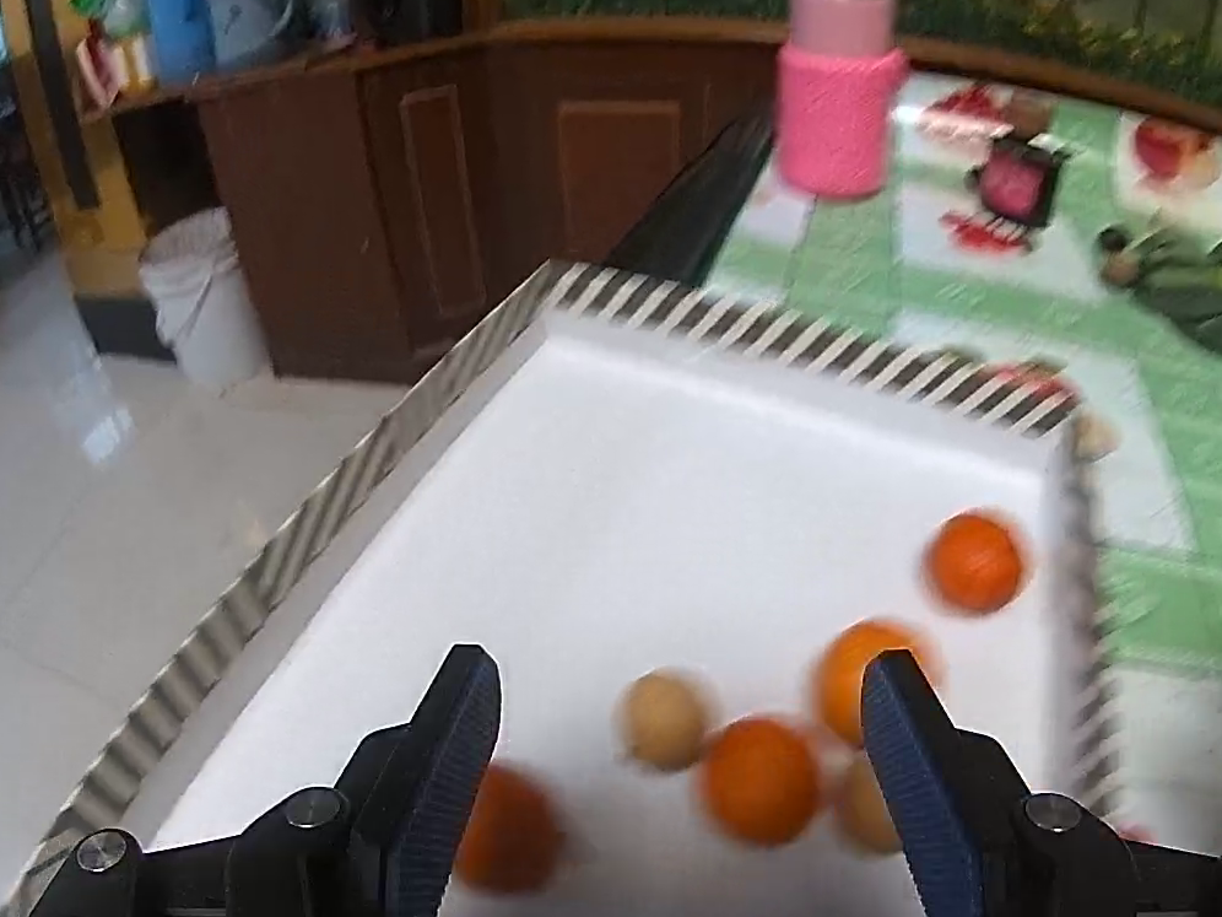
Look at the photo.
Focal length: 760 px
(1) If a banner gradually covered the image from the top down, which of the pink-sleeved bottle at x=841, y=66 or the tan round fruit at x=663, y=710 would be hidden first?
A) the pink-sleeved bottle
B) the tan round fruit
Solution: A
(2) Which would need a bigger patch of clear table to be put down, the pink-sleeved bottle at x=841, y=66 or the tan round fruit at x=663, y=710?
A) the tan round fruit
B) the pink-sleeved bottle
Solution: B
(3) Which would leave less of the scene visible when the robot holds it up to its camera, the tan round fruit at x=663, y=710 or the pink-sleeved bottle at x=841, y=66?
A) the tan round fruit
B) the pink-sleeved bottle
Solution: B
